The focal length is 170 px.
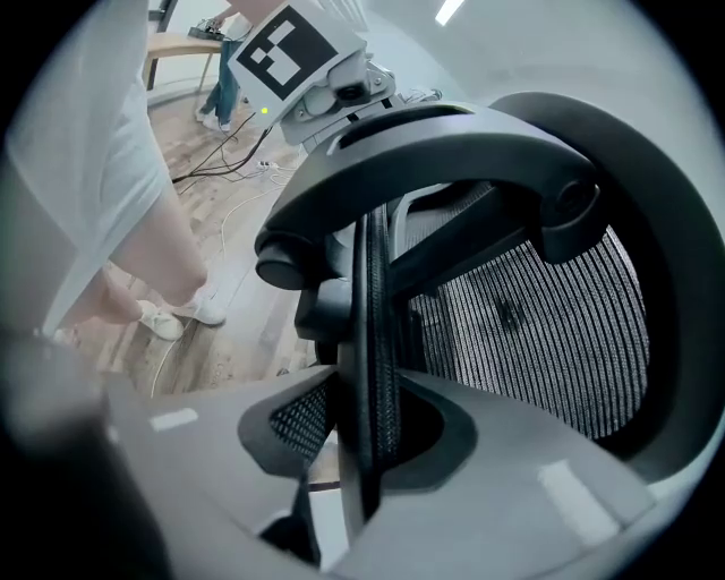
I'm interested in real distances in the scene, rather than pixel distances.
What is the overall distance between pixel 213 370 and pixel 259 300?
506mm

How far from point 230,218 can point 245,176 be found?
20.78 inches

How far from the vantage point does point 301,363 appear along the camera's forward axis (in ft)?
3.412

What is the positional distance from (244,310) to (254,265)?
326 millimetres

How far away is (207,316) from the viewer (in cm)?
76.3

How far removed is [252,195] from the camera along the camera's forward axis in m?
1.210

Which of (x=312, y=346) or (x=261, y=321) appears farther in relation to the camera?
(x=312, y=346)

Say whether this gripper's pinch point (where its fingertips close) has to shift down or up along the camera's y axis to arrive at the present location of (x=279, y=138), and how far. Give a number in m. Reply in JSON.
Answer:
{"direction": "up", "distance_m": 1.932}

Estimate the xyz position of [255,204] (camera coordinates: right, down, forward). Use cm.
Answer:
(-89.9, -66.8, 120.7)

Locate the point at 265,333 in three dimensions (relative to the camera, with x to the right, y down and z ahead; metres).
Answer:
(-0.612, 0.309, 0.961)

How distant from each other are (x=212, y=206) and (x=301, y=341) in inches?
47.27

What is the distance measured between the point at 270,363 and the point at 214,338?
0.357m

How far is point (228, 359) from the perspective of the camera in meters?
0.762

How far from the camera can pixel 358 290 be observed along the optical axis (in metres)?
0.099

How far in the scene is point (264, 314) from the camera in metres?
1.000

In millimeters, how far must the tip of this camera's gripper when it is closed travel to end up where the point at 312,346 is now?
1151

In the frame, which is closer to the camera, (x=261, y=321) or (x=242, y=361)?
(x=242, y=361)

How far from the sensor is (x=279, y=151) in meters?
1.594

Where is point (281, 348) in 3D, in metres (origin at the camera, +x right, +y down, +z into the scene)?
(-0.524, 0.410, 0.993)

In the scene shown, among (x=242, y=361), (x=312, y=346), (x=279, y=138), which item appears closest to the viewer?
(x=242, y=361)

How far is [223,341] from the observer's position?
0.780 metres

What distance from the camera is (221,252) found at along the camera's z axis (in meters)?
0.928

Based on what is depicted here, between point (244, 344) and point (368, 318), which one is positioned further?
point (244, 344)

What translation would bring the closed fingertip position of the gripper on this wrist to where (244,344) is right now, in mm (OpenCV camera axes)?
(-693, 303, 744)

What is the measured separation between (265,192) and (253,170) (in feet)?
1.006

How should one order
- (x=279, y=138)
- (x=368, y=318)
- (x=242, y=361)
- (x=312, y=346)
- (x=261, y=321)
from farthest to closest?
(x=279, y=138), (x=312, y=346), (x=261, y=321), (x=242, y=361), (x=368, y=318)
